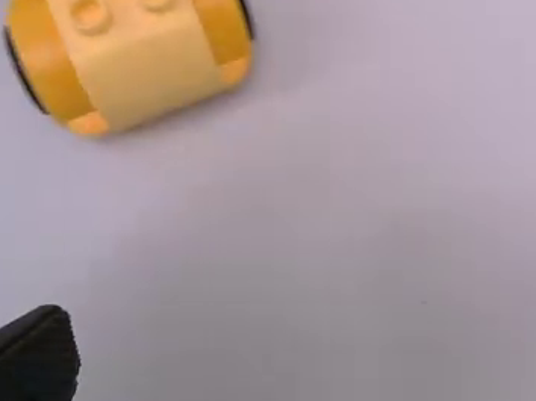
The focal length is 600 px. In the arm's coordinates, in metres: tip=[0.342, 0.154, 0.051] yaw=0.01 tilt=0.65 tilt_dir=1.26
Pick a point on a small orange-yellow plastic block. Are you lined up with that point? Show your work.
Small orange-yellow plastic block: at (127, 20)
Going straight down, the gripper lands at: (294, 279)
Error right in the picture ≈ -0.044 m
Error up in the picture ≈ 0.065 m
Picture right, in the arm's axes = (cos(yaw), sin(yaw)) = (cos(0.01), sin(0.01)) = (1.000, 0.010)
Picture up, in the arm's axes = (-sin(yaw), cos(yaw)) = (-0.010, 1.000)
Move = error right × picture right + error up × picture up = -0.044 × (1.000, 0.010) + 0.065 × (-0.010, 1.000) = (-0.045, 0.065) m
Goal = tip + move = (0.342, 0.154) + (-0.045, 0.065) = (0.297, 0.219) m
Distance to move = √((-0.045)² + 0.065²) = 0.079 m
Lined up (within 0.02 m)? 0.079 ≥ 0.02, so no
